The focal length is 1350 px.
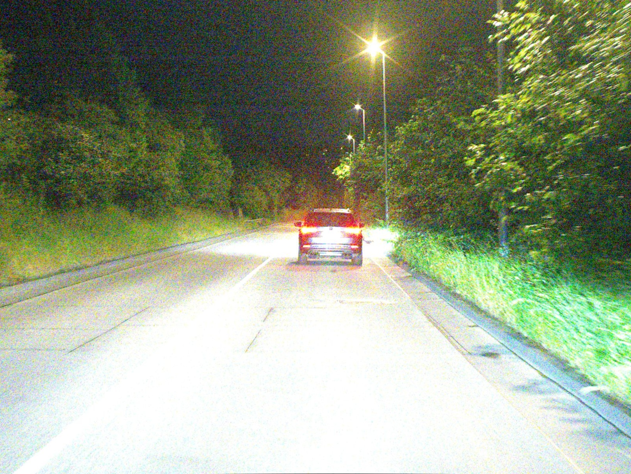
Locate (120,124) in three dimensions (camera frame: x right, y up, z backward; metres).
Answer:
(-5.89, 3.38, -40.78)

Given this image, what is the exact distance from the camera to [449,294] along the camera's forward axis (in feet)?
79.2

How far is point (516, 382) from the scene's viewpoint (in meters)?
12.2

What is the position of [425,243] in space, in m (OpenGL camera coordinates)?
(2.66, -0.15, -32.67)

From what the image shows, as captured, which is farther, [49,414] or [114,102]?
[114,102]

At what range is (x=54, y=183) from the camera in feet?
112

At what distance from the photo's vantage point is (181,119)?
67.3 metres

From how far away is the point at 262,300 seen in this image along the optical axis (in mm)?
22766

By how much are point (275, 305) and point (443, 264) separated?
688 centimetres

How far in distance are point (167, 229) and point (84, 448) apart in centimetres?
3995

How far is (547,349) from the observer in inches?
536

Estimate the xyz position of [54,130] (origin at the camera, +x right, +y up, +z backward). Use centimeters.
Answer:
(-735, 298, -3811)

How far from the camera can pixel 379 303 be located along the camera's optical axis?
22089 mm

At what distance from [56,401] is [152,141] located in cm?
3593

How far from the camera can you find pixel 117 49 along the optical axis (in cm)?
4579

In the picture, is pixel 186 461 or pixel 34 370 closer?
pixel 186 461

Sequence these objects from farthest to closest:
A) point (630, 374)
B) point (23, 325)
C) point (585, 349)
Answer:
point (23, 325) → point (585, 349) → point (630, 374)

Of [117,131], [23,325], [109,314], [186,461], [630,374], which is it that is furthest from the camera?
[117,131]

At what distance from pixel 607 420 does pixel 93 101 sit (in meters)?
32.9

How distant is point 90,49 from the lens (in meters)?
44.9

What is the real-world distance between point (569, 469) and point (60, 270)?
2065 cm

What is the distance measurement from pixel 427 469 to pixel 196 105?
60821mm

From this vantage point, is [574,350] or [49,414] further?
[574,350]
